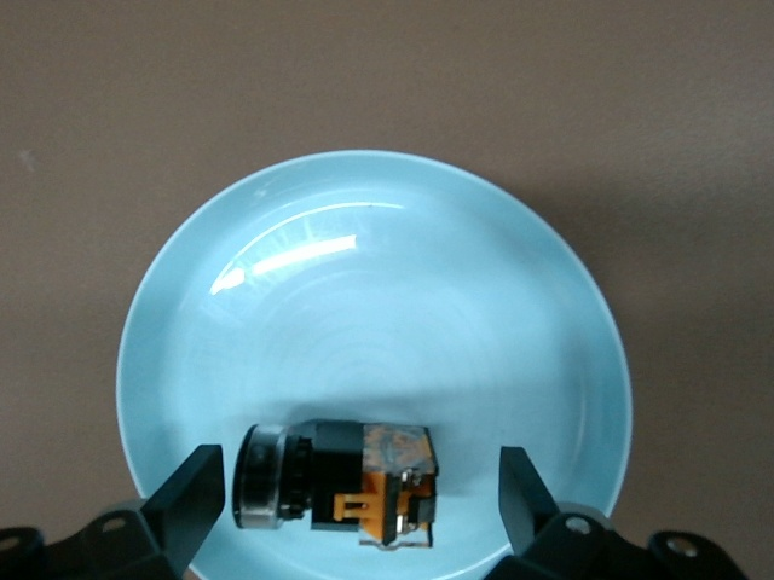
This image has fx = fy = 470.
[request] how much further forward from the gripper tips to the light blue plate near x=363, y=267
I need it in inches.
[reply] 0.7in
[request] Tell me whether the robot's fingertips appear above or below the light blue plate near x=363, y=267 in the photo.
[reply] Below
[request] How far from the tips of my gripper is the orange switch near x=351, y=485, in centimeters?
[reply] 1.3cm
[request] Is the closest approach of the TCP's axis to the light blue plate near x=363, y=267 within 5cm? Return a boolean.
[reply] False
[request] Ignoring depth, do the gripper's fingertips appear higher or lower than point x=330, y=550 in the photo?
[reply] Higher
